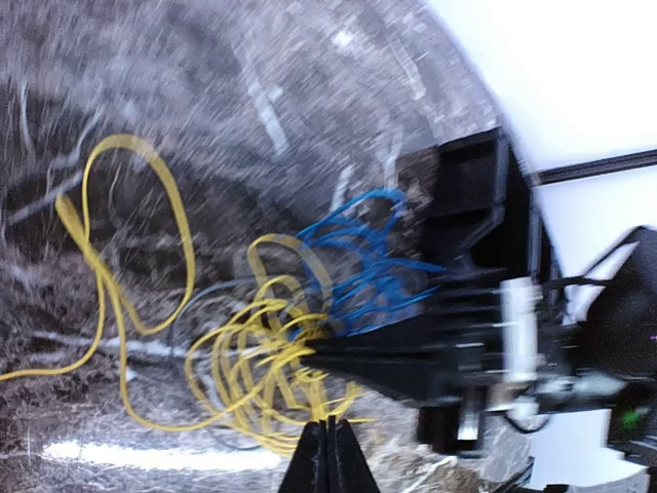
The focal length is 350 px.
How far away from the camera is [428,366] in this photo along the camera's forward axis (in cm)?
15.7

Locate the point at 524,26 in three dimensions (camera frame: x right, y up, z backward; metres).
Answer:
(0.342, 0.370, -0.439)

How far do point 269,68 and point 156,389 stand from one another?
206 mm

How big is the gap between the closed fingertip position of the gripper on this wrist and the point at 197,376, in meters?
0.098

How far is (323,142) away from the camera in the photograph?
243 mm

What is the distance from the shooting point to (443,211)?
0.295 meters

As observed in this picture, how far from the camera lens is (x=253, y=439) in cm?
18.0

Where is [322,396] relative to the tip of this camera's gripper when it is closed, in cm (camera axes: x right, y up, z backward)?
(0.0, -4.4, -12.6)

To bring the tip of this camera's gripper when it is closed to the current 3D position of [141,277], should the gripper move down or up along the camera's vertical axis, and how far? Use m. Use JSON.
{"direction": "up", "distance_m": 0.040}

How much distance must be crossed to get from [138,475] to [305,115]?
9.49 inches

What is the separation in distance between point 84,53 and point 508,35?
24.28 inches

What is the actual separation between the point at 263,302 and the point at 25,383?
13.4 centimetres

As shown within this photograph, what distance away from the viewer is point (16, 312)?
110 mm

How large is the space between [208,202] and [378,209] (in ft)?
0.469

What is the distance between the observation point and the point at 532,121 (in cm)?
64.9

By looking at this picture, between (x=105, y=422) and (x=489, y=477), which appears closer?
(x=105, y=422)

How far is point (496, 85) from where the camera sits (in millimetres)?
586

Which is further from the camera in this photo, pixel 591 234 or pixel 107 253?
pixel 591 234

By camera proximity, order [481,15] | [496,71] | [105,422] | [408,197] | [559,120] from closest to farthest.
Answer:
[105,422], [408,197], [481,15], [496,71], [559,120]

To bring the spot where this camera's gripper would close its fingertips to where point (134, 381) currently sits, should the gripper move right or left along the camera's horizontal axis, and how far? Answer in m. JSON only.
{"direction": "left", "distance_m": 0.090}

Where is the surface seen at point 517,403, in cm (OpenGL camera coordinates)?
(10.7, -8.4, -15.7)

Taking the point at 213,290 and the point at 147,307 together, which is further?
the point at 213,290

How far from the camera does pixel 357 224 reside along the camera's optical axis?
25.8cm

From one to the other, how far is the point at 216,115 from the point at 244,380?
0.150m

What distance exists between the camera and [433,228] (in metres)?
0.307

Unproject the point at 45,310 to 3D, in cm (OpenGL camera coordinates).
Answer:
(-11.9, -2.7, -11.9)

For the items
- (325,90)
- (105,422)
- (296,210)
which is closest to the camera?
(105,422)
